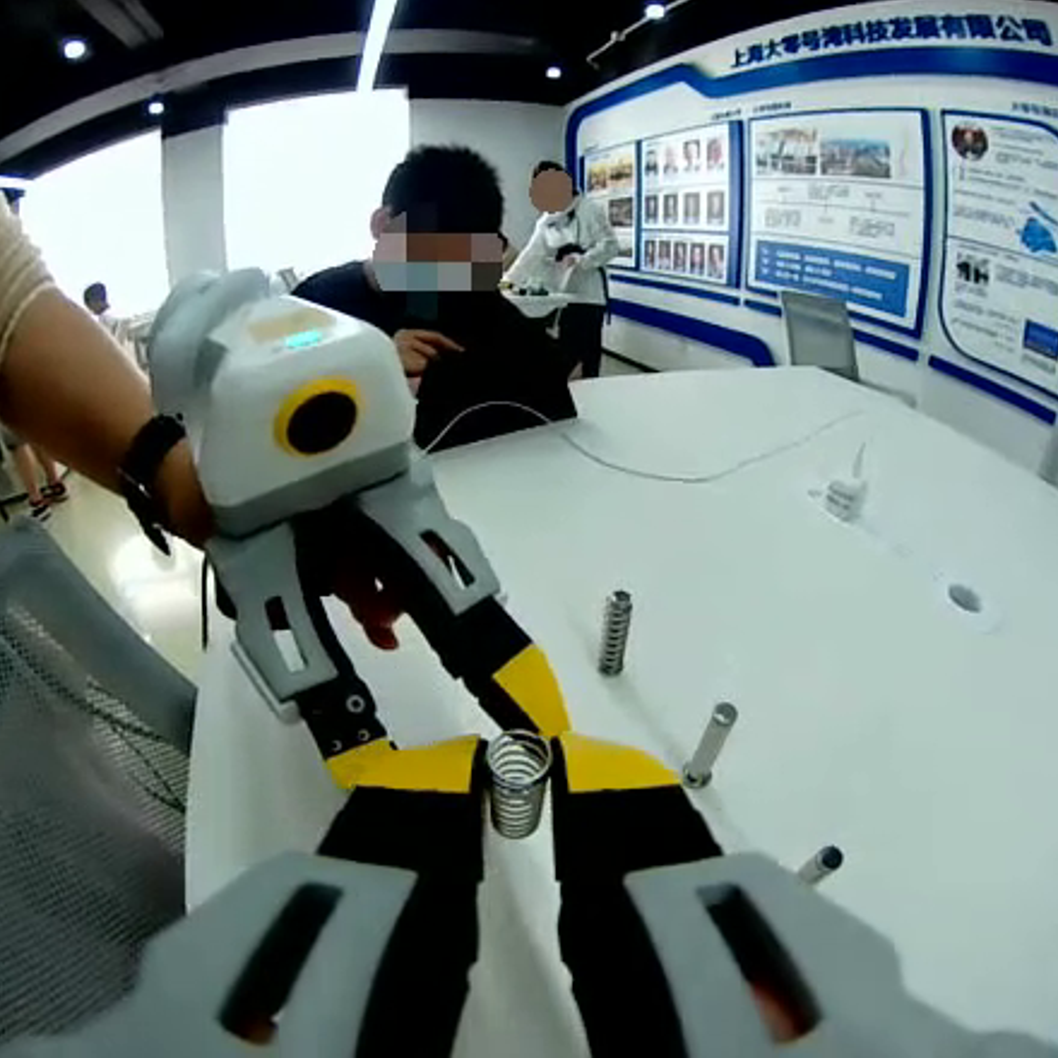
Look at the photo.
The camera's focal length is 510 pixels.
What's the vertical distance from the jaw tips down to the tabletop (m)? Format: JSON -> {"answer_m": 0.12}
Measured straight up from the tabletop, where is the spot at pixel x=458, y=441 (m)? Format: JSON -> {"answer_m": 0.00}
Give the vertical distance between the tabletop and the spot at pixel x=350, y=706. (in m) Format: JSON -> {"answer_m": 0.12}
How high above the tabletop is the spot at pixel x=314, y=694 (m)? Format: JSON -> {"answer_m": 0.12}
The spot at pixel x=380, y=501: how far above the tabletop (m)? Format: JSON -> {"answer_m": 0.15}
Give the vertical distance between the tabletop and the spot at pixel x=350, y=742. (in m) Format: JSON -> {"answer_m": 0.11}
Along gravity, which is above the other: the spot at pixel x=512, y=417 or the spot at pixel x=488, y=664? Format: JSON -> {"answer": "spot at pixel x=488, y=664"}
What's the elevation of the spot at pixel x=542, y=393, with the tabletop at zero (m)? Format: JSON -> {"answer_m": 0.04}
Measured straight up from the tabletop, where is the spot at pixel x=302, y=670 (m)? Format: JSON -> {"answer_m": 0.13}
